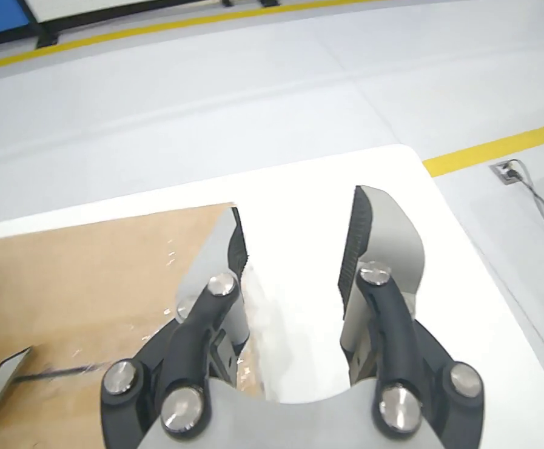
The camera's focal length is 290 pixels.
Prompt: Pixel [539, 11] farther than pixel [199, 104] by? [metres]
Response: 0.37 m

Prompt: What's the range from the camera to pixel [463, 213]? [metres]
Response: 1.08 m

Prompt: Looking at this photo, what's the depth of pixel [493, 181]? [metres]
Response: 1.15 m

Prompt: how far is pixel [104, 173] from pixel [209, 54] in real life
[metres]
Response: 0.89 m

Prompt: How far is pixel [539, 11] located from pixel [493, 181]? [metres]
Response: 1.96 m

